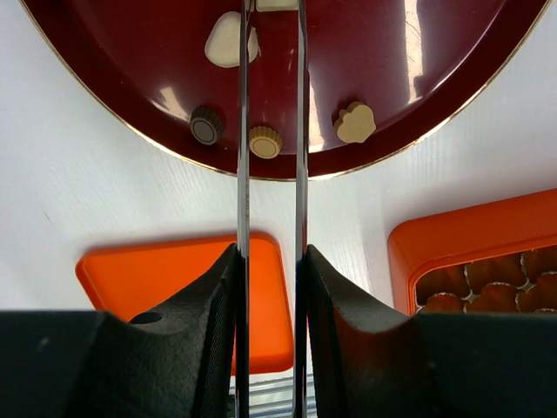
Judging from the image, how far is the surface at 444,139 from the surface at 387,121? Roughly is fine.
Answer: 5 cm
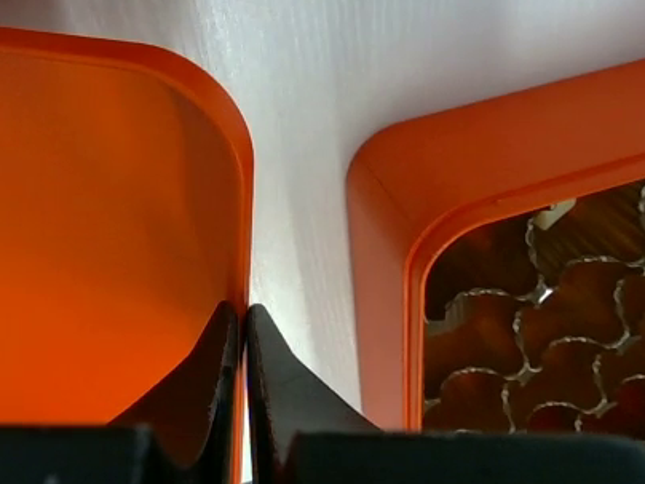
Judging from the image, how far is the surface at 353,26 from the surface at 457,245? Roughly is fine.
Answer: 8 cm
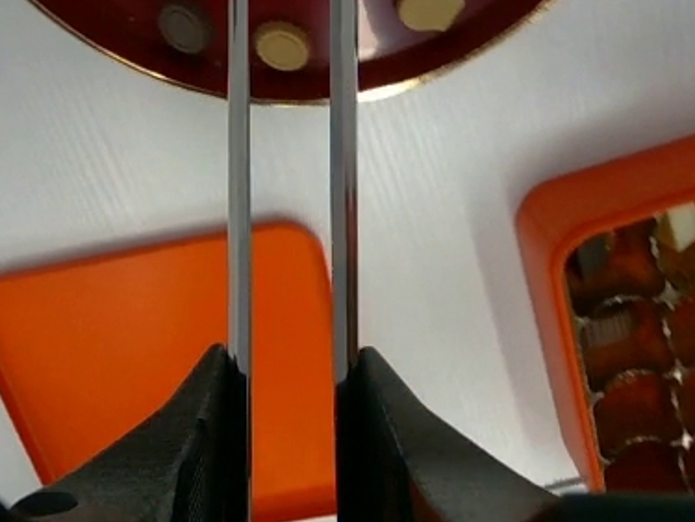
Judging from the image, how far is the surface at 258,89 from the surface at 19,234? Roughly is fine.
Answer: 14 cm
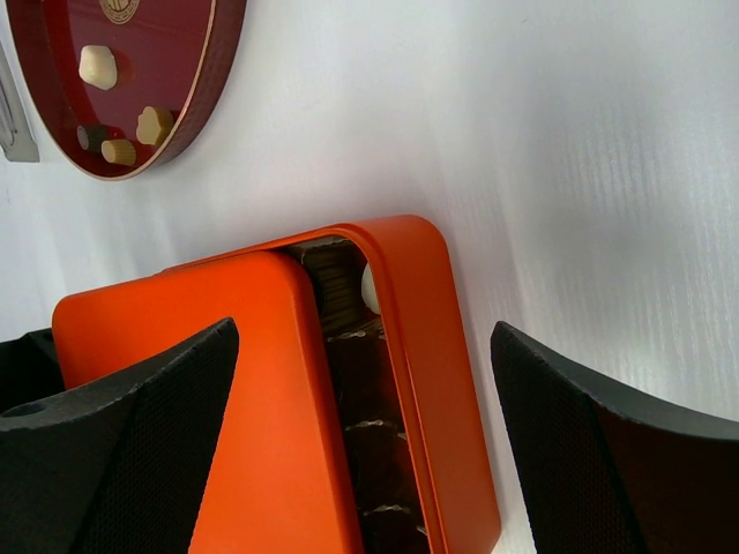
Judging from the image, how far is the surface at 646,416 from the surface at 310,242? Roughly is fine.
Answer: 15 cm
